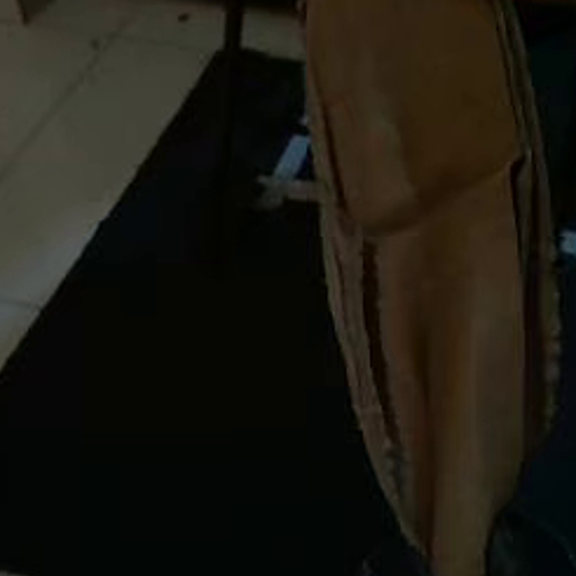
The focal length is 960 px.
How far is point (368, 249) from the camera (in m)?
0.12
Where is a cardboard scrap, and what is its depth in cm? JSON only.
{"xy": [441, 214], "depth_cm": 11.8}
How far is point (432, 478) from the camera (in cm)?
10.6
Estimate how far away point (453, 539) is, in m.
0.10
